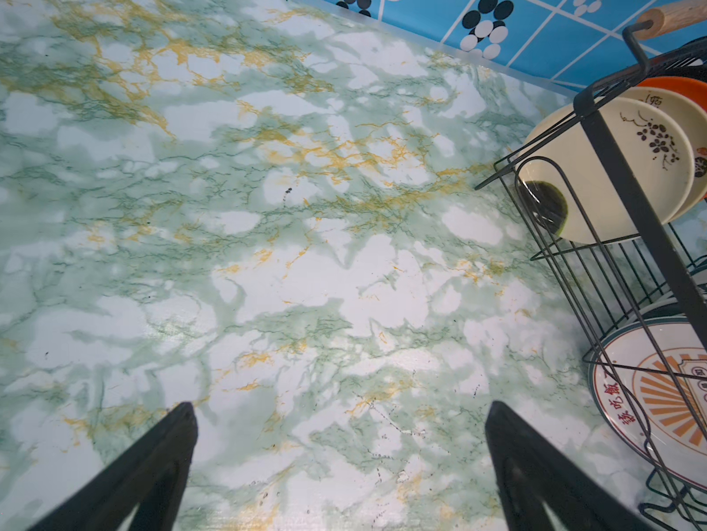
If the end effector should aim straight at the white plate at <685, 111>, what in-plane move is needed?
345 millimetres to the right and 70 millimetres up in the tool frame.

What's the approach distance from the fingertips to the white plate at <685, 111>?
254 millimetres more.

